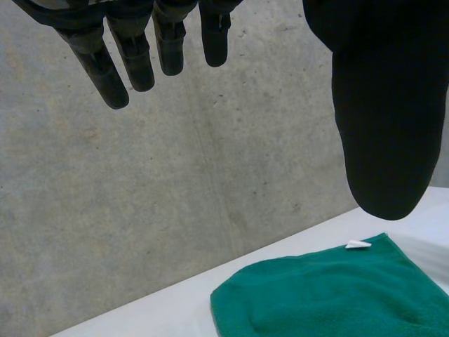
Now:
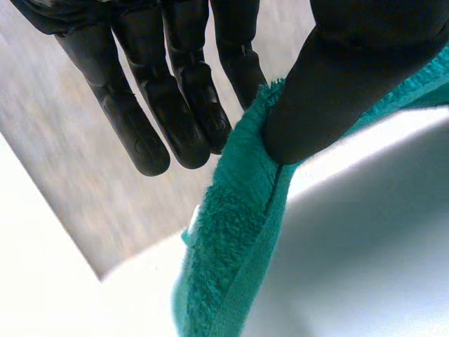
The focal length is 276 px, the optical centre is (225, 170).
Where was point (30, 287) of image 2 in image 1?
out of view
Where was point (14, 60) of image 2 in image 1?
out of view
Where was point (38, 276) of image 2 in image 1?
out of view
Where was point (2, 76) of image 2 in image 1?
out of view
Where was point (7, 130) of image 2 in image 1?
out of view
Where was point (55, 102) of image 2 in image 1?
out of view
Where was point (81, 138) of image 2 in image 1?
[16, 197]
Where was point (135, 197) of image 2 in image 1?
[62, 265]
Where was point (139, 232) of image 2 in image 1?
[58, 303]
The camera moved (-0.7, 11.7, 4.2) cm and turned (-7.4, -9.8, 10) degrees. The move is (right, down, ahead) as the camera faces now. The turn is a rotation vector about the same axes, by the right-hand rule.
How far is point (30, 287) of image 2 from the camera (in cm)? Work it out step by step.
Match in image 1: out of view, so can't triangulate
Depth by eye ~ 45.5 cm
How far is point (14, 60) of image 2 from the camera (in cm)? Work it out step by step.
Match in image 1: out of view, so can't triangulate
Depth by eye ~ 57.5 cm
